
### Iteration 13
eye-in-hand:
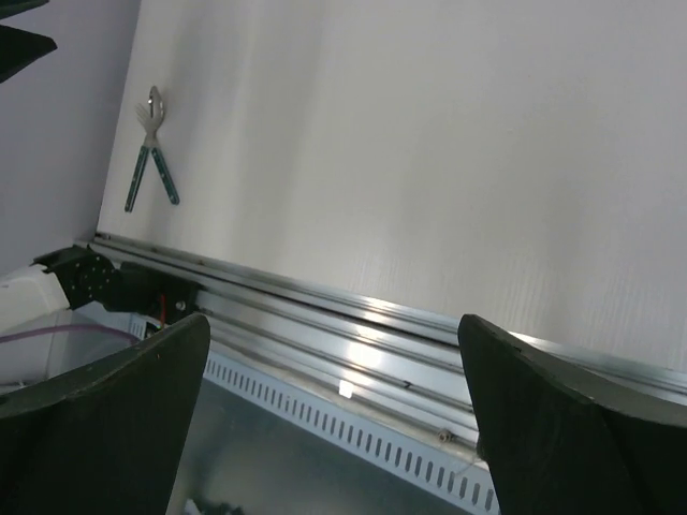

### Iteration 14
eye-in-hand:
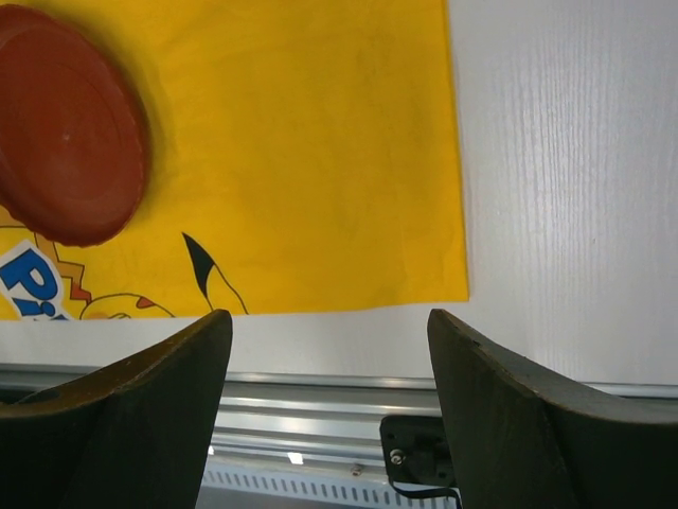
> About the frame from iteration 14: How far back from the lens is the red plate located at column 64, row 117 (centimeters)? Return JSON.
{"estimate_cm": 31.7}
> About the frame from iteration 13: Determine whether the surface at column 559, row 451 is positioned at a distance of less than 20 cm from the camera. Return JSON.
{"estimate": true}
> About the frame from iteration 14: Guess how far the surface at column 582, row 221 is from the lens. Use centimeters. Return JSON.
{"estimate_cm": 25.8}
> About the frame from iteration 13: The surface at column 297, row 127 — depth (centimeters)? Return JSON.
{"estimate_cm": 51.0}
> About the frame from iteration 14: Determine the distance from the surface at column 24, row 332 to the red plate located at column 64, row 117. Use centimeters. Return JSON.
{"estimate_cm": 25.9}
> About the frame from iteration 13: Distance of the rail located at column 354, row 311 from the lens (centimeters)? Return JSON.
{"estimate_cm": 44.2}
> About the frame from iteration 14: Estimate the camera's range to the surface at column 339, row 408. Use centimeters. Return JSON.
{"estimate_cm": 37.0}
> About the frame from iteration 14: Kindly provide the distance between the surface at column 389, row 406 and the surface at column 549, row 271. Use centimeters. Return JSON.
{"estimate_cm": 17.1}
